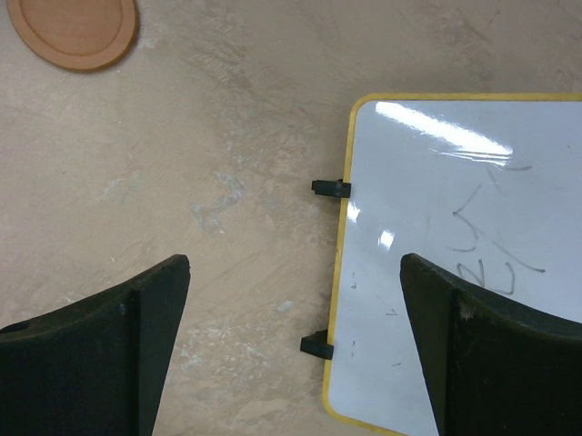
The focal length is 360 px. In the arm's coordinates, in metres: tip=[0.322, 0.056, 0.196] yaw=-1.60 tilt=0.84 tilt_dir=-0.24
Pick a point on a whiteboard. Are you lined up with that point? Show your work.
Whiteboard: at (455, 228)
Where the gripper would land if lowered straight down: (250, 224)
Offset right in the picture ~ 0.157 m
Offset up in the picture ~ 0.001 m
Picture right, in the arm's axes = (cos(yaw), sin(yaw)) = (cos(-1.60), sin(-1.60)) = (-0.029, -1.000)
Picture up, in the arm's axes = (-sin(yaw), cos(yaw)) = (1.000, -0.029)
Move = offset right * picture right + offset up * picture up = 0.157 * (-0.029, -1.000) + 0.001 * (1.000, -0.029) = (-0.004, -0.157) m
New position = tip + move = (0.322, 0.056) + (-0.004, -0.157) = (0.318, -0.101) m
Length of the move = sqrt((-0.004)**2 + (-0.157)**2) = 0.157 m
Lined up (within 0.02 m)? 0.157 >= 0.02, so no
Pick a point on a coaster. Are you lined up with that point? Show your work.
Coaster: at (73, 32)
Where the gripper would land if lowered straight down: (250, 224)
Offset right in the picture ~ -0.138 m
Offset up in the picture ~ 0.155 m
Picture right, in the arm's axes = (cos(yaw), sin(yaw)) = (cos(-1.60), sin(-1.60)) = (-0.029, -1.000)
Picture up, in the arm's axes = (-sin(yaw), cos(yaw)) = (1.000, -0.029)
Move = offset right * picture right + offset up * picture up = -0.138 * (-0.029, -1.000) + 0.155 * (1.000, -0.029) = (0.159, 0.134) m
New position = tip + move = (0.322, 0.056) + (0.159, 0.134) = (0.481, 0.190) m
Length of the move = sqrt(0.159**2 + 0.134**2) = 0.208 m
Lined up (within 0.02 m)? 0.208 >= 0.02, so no
